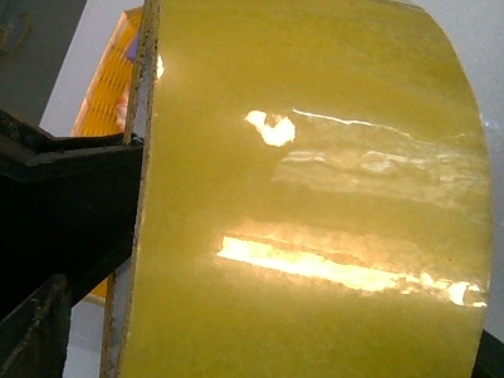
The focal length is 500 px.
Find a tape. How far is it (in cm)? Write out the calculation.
Location: (313, 224)
Endpoints: (138, 212), (491, 257)
Apparent size = √((491 − 138)² + (257 − 212)²) = 356 px
Actual size ≈ 4.9 cm
Depth = focal length × actual size ÷ apparent size = 500 × 4.9 ÷ 356 = 6.9 cm
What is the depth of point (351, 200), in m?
0.068
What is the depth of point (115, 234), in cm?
13.1
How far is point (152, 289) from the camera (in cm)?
6.4
